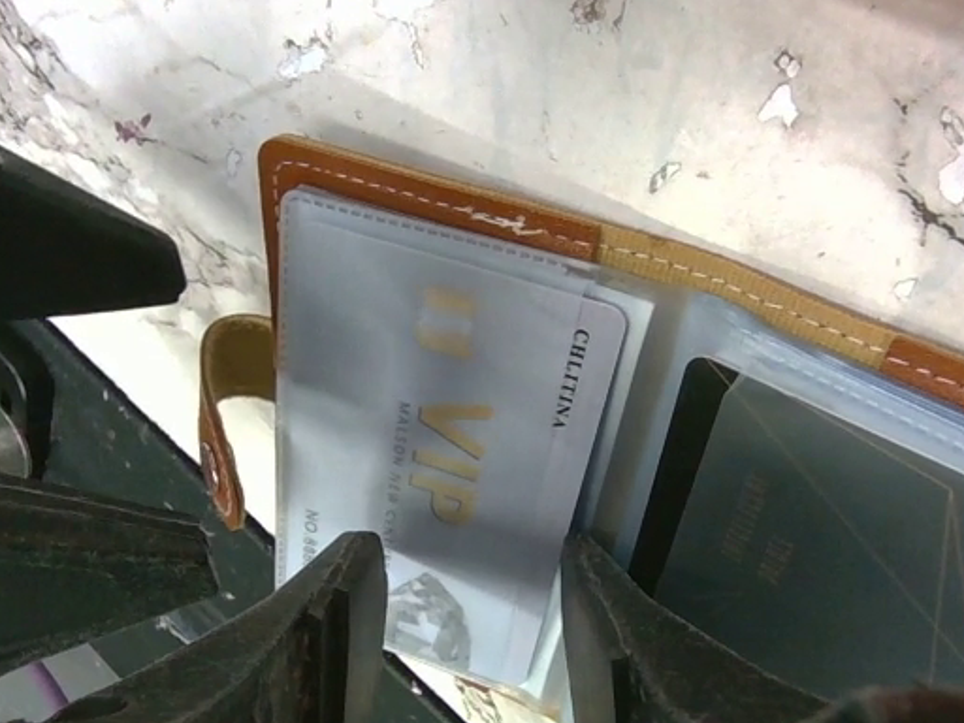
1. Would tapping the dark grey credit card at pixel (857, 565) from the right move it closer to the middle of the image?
yes
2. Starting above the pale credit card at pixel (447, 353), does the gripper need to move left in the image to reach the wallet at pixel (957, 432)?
no
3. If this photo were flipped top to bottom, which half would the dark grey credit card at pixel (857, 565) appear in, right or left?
right
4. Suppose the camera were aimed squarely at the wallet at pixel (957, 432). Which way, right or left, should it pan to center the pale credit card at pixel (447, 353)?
left
